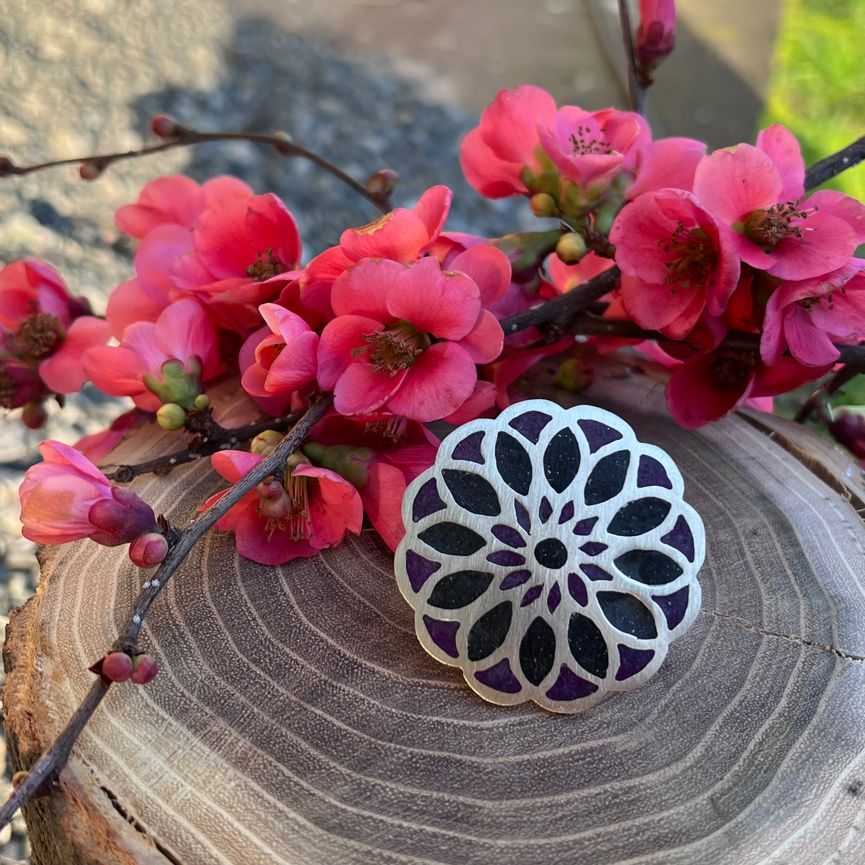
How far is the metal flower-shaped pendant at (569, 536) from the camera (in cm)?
14.7
